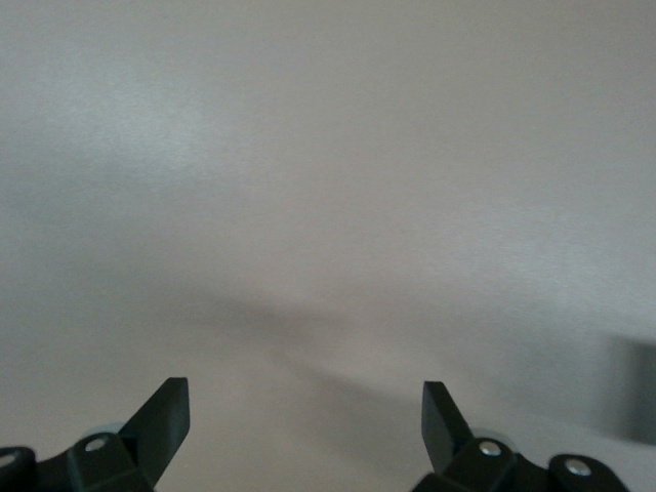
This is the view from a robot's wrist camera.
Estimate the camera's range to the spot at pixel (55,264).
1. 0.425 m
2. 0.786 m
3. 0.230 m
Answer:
3
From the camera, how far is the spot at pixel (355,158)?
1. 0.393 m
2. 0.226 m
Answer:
2
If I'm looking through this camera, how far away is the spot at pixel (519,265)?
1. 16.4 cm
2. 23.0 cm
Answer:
2
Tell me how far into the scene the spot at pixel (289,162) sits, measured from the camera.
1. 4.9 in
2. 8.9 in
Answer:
2
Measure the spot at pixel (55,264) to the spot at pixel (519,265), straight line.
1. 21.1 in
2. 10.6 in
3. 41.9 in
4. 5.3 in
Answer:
2
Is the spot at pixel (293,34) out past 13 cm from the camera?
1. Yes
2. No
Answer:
1
